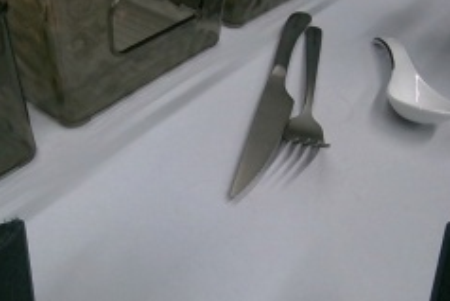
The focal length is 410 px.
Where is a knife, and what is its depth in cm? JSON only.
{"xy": [273, 110], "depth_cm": 25.8}
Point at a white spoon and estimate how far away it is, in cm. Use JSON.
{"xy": [418, 103], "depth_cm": 26.9}
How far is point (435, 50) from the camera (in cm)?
34.0
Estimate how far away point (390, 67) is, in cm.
31.4
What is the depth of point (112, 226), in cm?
19.3
